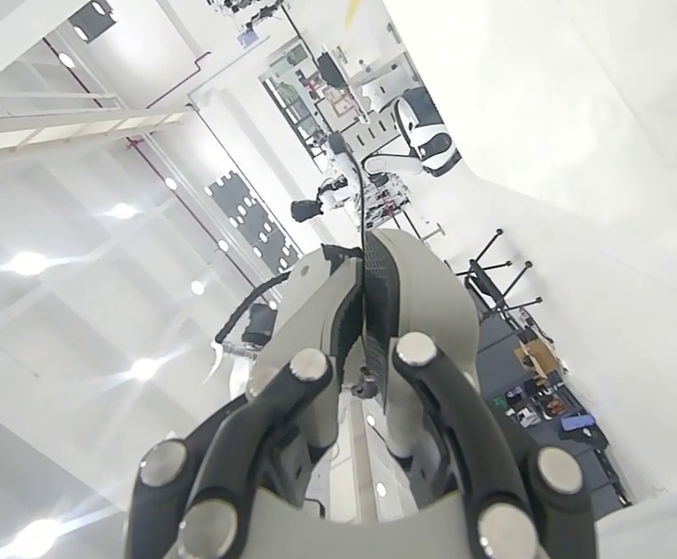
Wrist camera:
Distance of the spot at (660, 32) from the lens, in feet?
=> approximately 0.6 feet
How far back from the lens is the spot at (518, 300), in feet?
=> approximately 12.8 feet
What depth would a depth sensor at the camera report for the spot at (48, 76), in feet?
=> approximately 19.0 feet
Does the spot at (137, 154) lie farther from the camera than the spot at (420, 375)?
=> yes
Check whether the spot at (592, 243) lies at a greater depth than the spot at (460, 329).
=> yes
